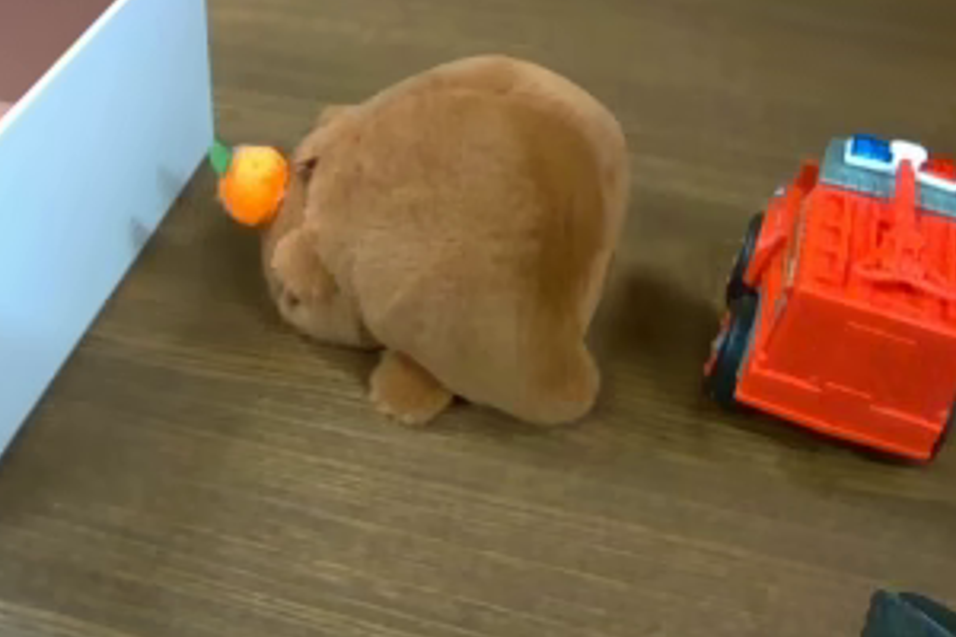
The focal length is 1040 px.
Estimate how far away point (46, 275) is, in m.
0.28
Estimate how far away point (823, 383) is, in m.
0.27
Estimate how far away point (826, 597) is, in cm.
26.2
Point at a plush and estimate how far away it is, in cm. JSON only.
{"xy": [457, 240], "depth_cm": 26.5}
